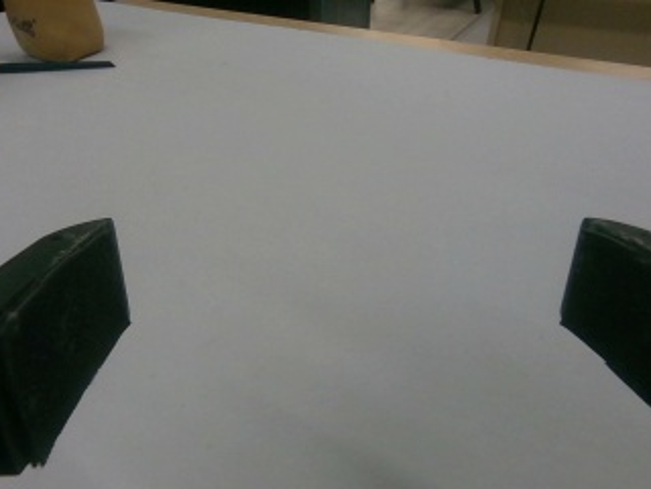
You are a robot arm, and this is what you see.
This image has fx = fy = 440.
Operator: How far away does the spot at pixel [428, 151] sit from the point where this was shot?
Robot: 279 mm
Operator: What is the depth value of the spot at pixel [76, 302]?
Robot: 71 mm
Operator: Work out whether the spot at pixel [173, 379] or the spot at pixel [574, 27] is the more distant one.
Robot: the spot at pixel [574, 27]
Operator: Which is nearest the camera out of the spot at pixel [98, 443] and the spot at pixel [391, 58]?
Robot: the spot at pixel [98, 443]
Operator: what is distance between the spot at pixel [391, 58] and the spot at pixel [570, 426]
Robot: 350 mm
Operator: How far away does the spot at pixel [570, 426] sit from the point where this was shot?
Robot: 144 mm
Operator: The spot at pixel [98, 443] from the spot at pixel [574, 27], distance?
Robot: 1604 mm
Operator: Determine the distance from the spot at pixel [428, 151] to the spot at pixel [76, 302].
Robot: 242 mm
